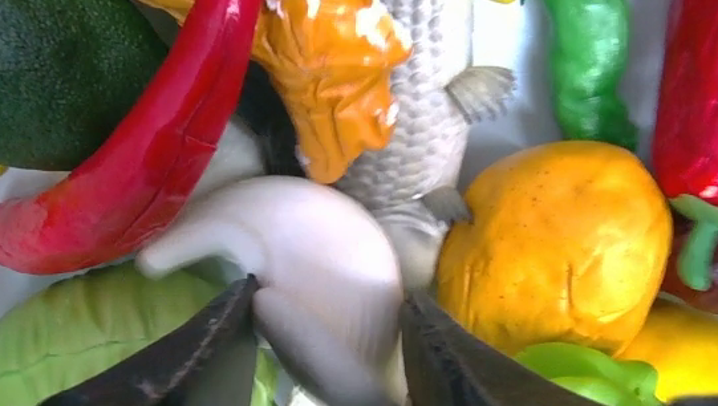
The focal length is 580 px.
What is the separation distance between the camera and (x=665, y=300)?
192 mm

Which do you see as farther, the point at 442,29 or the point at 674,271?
the point at 674,271

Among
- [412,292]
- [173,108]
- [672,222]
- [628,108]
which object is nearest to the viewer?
[173,108]

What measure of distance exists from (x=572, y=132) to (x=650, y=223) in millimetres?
44

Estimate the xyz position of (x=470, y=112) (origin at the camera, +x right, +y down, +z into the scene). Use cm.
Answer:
(2.8, -2.3, 14.7)

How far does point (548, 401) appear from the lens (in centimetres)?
7.5

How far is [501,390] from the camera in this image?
81 mm

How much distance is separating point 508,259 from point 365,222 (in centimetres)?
4.2

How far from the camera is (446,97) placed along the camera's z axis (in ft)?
0.480

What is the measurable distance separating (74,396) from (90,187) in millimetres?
61

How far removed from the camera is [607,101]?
176 mm

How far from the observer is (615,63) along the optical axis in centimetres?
17.1

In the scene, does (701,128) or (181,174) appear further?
(701,128)

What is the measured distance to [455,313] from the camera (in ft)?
0.540

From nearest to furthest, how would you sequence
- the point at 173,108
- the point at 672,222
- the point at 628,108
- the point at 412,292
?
the point at 173,108 < the point at 412,292 < the point at 672,222 < the point at 628,108

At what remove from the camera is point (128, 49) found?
125 mm

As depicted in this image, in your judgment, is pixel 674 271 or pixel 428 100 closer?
pixel 428 100

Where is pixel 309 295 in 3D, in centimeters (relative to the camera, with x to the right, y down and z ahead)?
(-1.1, 2.1, 13.2)

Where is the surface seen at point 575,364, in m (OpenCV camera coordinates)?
(0.053, 0.039, 0.140)

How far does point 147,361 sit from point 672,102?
0.143m

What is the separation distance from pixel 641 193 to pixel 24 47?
0.146m

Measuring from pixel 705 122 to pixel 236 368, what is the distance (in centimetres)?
13.1

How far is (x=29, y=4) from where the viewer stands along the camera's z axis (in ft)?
0.355
